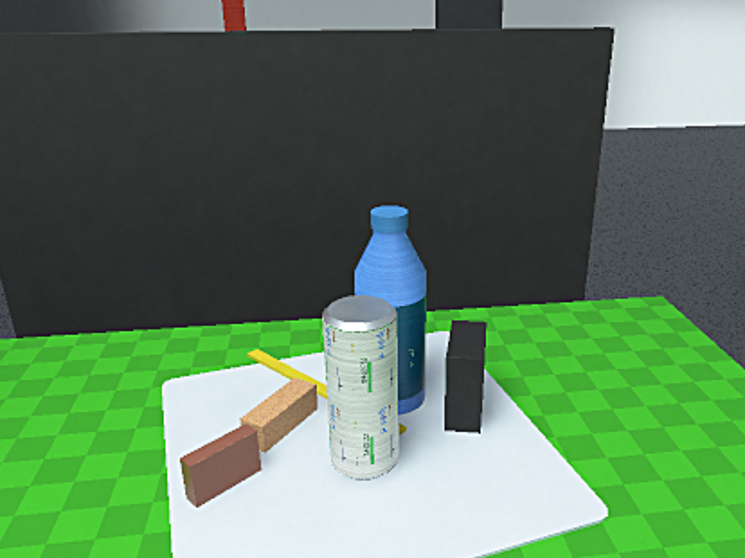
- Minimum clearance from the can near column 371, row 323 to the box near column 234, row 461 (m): 0.05 m
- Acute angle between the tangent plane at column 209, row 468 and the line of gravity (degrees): 1 deg
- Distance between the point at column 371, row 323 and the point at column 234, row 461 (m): 0.15 m
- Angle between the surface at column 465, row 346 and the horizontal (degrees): 0 deg
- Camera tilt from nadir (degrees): 66 deg
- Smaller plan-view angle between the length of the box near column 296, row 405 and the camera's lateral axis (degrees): 58 deg
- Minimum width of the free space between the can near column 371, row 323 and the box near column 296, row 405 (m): 0.05 m
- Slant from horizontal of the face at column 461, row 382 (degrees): 90 deg
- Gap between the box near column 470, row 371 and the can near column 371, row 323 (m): 0.05 m
